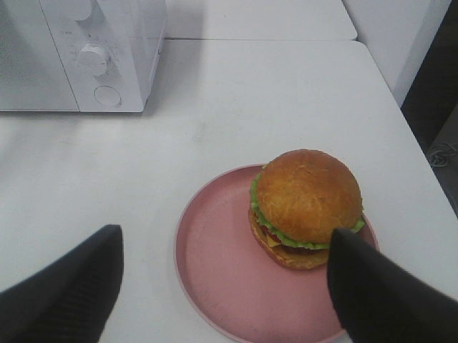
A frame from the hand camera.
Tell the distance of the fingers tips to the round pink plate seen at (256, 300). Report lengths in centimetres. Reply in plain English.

The straight-line distance between the gripper tips and the round pink plate seen at (256, 300) is 24.9 centimeters.

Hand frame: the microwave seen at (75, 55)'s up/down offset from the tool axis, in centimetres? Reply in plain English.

Aligning the fingers with the microwave seen at (75, 55), as seen in the wrist camera, takes a vertical move of 3.2 centimeters up.

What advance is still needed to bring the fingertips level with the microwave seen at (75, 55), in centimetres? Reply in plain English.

Counting only the direction the gripper points, the microwave seen at (75, 55) is ahead of the jaw tips by 37.4 centimeters.

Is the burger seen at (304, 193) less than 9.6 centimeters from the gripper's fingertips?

no

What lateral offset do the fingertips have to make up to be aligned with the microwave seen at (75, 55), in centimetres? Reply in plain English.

The side-to-side move that centers the gripper on the microwave seen at (75, 55) is 18.6 centimeters left.

